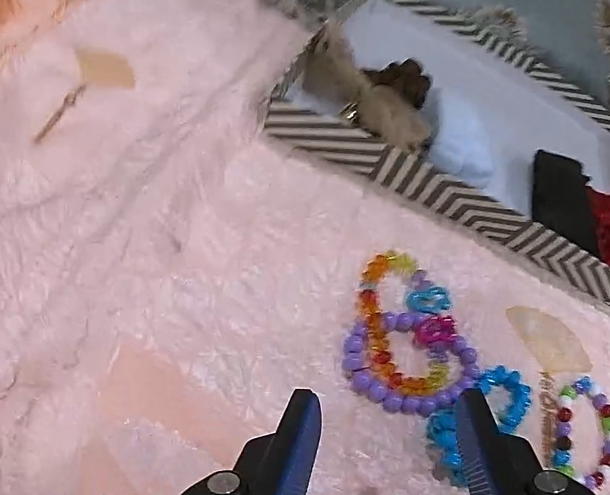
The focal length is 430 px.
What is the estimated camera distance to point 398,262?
0.240 meters

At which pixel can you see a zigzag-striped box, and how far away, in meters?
(459, 190), 0.252 meters

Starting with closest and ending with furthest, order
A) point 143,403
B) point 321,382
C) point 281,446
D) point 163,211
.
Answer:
point 281,446
point 143,403
point 321,382
point 163,211

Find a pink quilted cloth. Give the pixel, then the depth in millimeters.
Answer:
(107, 309), 187 millimeters

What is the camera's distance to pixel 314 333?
208 mm

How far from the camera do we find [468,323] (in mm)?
233

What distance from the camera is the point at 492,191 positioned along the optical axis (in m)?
0.300

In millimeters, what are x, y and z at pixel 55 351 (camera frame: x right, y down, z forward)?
(-116, 43, 171)

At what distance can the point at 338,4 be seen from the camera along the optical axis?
1.230 feet

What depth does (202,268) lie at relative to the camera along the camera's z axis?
211 millimetres

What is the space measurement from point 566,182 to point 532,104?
0.424ft

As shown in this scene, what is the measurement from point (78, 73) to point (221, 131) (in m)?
0.136

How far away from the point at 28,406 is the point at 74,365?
31mm

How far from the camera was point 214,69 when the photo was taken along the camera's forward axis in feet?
1.006

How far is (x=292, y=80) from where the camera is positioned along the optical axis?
28.1 cm

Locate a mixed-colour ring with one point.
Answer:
(585, 429)

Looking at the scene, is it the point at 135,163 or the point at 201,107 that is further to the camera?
the point at 201,107

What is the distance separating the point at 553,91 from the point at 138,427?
455 millimetres

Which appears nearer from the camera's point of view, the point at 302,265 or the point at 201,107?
the point at 302,265

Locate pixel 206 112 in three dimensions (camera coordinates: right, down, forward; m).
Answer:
(-0.068, -0.090, 0.276)
